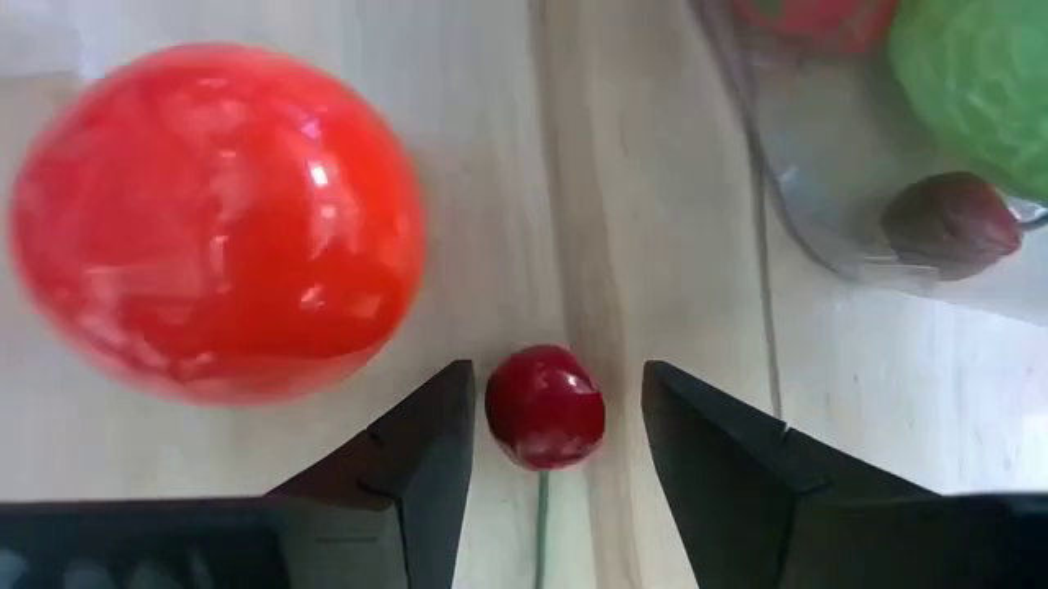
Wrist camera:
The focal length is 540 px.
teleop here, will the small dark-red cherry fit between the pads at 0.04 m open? Yes
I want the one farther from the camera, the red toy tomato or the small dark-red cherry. small dark-red cherry
